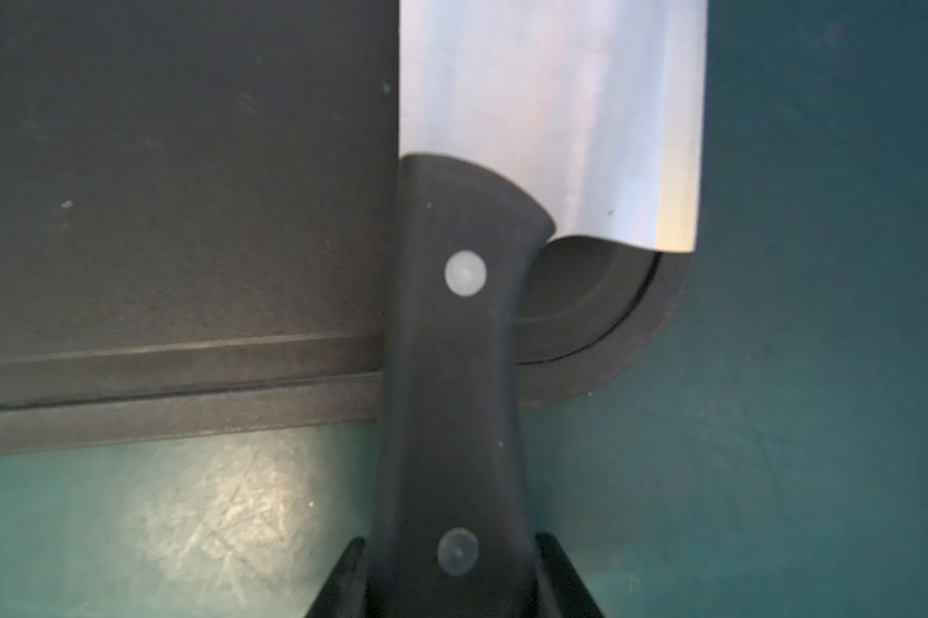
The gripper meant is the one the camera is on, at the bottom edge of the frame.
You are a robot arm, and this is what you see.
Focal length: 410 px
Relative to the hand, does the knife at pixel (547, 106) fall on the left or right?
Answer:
My answer: right.
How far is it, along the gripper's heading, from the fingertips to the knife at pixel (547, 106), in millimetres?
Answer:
I'd say 41 millimetres.
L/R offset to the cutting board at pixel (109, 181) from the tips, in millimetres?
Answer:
Estimate: 78 millimetres left.
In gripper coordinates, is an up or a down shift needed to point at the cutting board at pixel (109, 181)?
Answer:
Move the gripper up.
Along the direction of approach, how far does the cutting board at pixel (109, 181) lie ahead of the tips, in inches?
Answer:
Still 1.4 inches.
